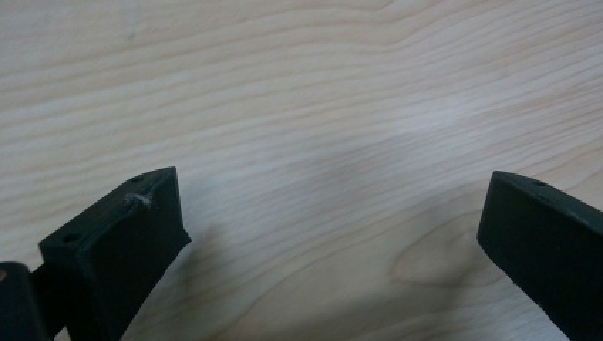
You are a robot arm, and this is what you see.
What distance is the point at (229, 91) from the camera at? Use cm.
Approximately 13.4 centimetres.

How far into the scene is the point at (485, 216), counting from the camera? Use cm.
Somewhere near 8.4 centimetres.

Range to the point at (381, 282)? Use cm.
9.7 centimetres.

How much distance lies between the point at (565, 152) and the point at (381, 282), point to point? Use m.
Around 0.088 metres, point to point.

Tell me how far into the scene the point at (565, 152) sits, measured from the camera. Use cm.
The depth is 11.6 centimetres.

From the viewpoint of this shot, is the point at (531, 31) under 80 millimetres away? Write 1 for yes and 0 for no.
0

